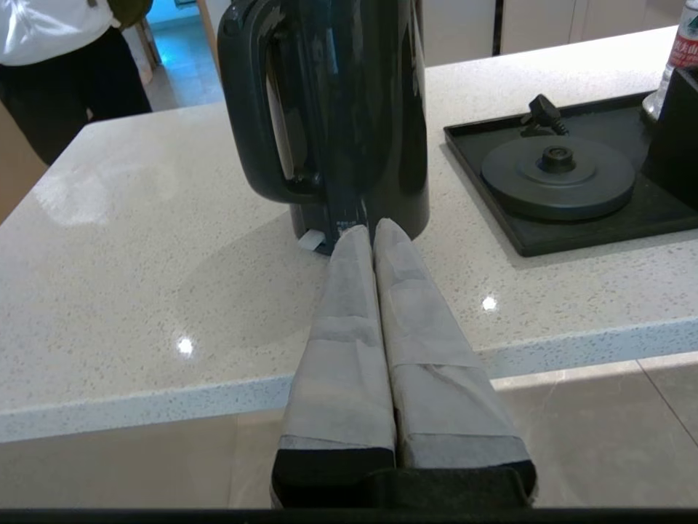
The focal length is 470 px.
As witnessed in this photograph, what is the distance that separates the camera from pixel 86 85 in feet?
4.83

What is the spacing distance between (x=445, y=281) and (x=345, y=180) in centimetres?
12.0

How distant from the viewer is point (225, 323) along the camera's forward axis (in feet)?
1.28

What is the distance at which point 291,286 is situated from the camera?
41.8 cm

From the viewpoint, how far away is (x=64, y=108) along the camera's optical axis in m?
1.44

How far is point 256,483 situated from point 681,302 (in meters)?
1.13

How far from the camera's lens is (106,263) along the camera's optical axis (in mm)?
480

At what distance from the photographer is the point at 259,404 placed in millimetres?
354

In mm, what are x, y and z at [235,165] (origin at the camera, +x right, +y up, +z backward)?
(-148, 126, -618)

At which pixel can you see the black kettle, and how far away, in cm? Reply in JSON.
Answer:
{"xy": [341, 109], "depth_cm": 34.0}

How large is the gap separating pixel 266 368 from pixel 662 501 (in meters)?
1.18

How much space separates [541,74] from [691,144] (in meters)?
0.34

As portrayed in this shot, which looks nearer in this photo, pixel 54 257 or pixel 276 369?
pixel 276 369

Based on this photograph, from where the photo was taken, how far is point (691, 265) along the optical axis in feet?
1.27

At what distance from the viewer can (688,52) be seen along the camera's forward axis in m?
0.51

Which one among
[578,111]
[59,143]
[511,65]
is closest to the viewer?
[578,111]

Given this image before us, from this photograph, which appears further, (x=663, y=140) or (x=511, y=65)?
(x=511, y=65)

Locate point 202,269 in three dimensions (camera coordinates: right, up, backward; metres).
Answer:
(-0.141, -0.008, -0.452)
